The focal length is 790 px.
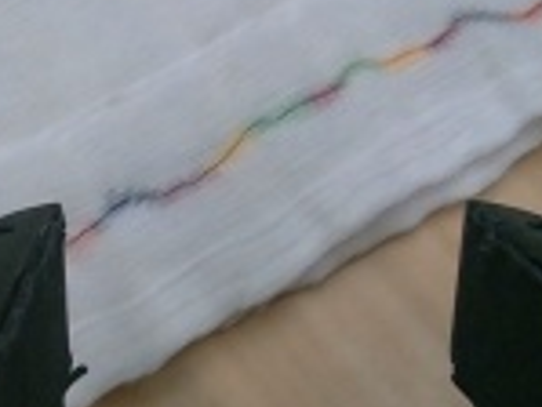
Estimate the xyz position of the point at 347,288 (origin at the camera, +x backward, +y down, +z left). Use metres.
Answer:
(-0.164, 0.017, -0.015)

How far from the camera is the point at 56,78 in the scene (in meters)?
0.18

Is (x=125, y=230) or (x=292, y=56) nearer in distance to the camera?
(x=125, y=230)

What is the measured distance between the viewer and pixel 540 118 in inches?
7.48

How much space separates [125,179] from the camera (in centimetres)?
16.4

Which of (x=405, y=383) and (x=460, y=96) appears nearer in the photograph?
(x=405, y=383)

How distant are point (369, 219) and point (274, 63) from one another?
43 mm

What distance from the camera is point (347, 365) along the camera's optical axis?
0.510ft

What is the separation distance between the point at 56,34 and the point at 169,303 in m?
0.07

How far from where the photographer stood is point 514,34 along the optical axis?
201 mm

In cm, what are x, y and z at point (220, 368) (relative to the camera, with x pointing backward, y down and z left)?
(-15.1, 3.2, 1.0)

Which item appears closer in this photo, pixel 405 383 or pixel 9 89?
pixel 405 383

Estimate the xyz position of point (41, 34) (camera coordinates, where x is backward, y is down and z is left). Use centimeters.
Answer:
(-18.0, -3.9, 5.4)

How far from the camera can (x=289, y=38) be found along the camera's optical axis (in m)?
0.18

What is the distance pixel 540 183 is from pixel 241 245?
7.2 centimetres

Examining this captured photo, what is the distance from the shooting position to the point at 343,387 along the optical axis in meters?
0.15

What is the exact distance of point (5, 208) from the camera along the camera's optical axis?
159mm

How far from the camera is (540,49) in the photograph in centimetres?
19.9

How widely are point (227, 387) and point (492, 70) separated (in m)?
0.10

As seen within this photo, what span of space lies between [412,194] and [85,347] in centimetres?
7.6

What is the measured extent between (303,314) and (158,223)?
0.03 metres
